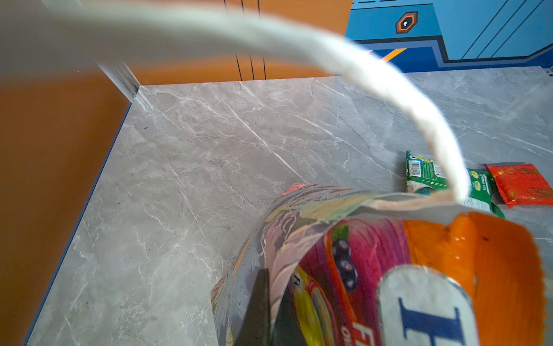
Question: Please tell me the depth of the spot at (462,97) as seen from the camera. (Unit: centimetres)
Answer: 48.3cm

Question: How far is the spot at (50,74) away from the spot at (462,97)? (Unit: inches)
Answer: 36.9in

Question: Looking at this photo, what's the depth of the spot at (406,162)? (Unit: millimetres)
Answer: 406mm

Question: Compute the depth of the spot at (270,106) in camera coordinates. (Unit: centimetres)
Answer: 51.4cm

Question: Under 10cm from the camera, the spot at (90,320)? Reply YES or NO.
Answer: NO

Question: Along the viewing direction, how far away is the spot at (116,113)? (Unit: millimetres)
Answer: 553mm

